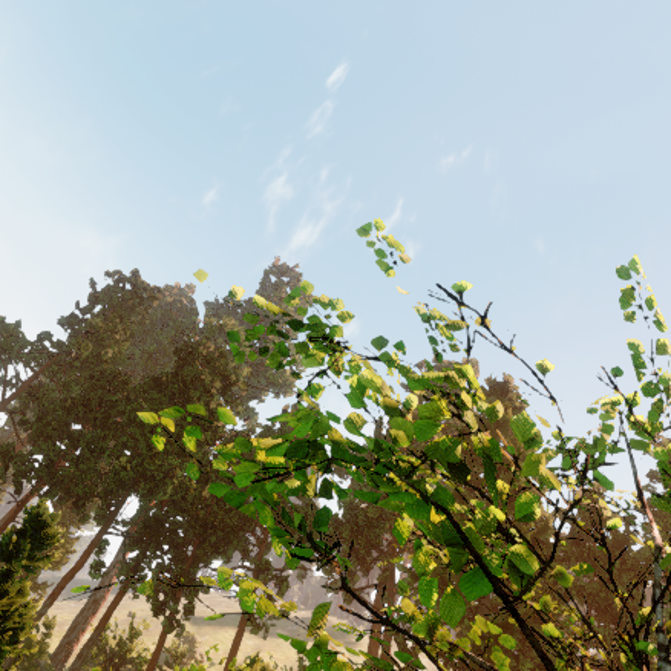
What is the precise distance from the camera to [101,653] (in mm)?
41606

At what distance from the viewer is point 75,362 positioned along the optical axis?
43.5 meters

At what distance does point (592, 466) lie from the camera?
9.73 metres

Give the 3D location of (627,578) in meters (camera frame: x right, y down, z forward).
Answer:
(17.63, 14.75, 33.89)

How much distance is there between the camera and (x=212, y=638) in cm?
7129

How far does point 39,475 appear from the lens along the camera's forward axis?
114 feet

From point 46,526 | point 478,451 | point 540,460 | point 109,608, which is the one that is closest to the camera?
point 540,460

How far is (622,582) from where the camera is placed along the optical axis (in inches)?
1325

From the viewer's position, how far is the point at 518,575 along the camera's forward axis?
5.16 metres

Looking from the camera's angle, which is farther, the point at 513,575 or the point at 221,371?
the point at 221,371

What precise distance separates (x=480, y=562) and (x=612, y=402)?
6.49m

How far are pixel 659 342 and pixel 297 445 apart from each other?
355cm

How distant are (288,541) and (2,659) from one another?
49.3 ft

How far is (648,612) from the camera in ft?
20.0

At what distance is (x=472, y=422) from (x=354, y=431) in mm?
1444

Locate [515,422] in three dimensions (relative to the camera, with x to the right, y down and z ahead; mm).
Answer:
(1833, 878, 5457)

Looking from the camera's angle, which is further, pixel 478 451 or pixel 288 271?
pixel 288 271

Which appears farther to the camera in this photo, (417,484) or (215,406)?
(215,406)

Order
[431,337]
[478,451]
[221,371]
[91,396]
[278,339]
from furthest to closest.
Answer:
[278,339] > [221,371] > [91,396] > [431,337] > [478,451]

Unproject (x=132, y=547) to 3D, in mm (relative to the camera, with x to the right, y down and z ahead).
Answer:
(-14992, 15417, 35823)

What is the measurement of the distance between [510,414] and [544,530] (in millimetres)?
8441

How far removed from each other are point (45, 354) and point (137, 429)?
16454 millimetres

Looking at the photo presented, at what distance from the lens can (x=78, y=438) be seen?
38488 millimetres
